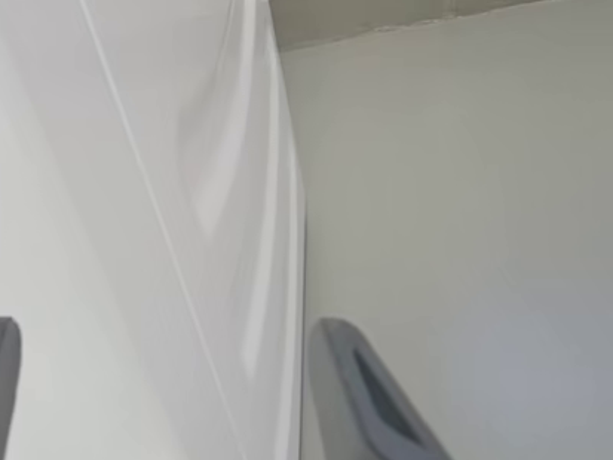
What's the range from the camera to the surface at 14,296? A rough figure will do. That's 0.17 m.
What's the range from the camera to the surface at 405,199? A rough figure will do. That's 0.66 m.
What's the range from the camera to the surface at 254,175? A rough figure will do. That's 0.41 m.
What's the range from the camera to the surface at 162,297? A rough figure will do. That's 0.22 m.
What's the range from the camera to the surface at 31,278? A rough figure will do. That's 0.17 m.
What's the range from the camera to the surface at 166,437? A rough figure will do. That's 0.22 m.
Tell me the distance between the camera and the surface at 100,161. A rough figure will do. The depth is 0.18 m.
how far between the surface at 162,297 and the surface at 100,161
A rough figure will do. Around 0.06 m.
